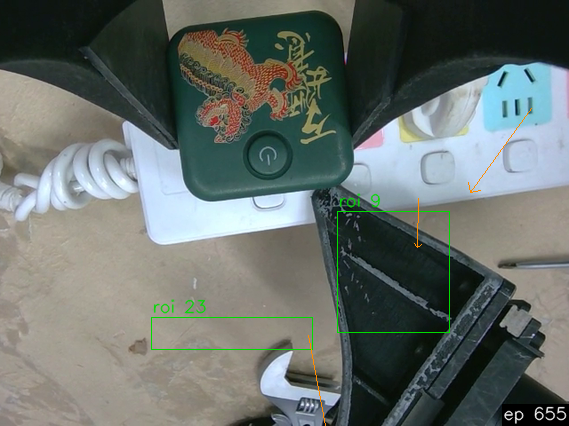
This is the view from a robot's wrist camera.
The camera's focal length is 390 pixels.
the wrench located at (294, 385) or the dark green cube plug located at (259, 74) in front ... The dark green cube plug
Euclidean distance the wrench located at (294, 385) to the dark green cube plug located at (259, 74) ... 26.0cm
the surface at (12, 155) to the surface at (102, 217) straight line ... 6.3cm
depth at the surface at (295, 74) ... 11.8cm
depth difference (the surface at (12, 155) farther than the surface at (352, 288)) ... 5.3cm
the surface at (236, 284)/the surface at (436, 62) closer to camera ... The surface at (436, 62)
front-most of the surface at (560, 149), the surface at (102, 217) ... The surface at (560, 149)
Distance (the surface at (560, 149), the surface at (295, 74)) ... 15.0cm
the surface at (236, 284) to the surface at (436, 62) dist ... 22.9cm
